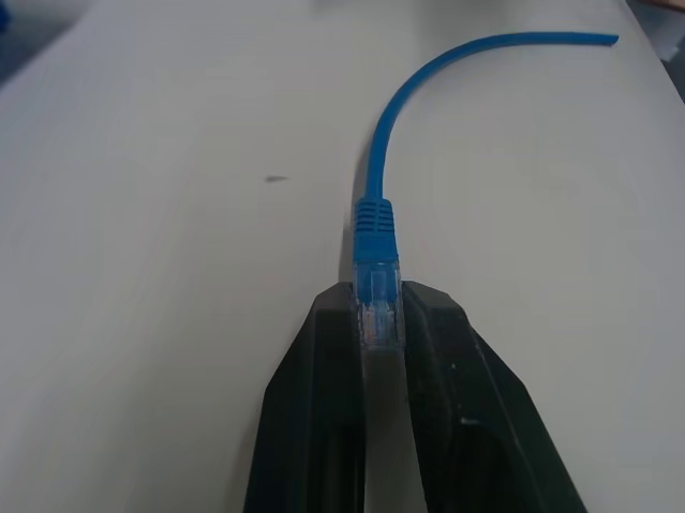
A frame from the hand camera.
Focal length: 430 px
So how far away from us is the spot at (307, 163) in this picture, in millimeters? 133
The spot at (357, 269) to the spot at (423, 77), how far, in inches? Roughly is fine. 4
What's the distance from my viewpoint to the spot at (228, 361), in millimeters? 95
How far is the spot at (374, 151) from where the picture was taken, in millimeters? 130
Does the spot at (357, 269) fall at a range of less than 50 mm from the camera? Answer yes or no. no
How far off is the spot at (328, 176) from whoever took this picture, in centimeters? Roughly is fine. 13
